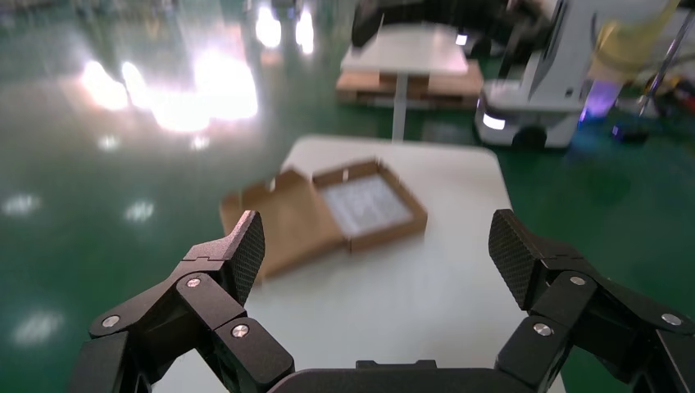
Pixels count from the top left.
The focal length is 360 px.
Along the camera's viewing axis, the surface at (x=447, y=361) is 21.9 in out.
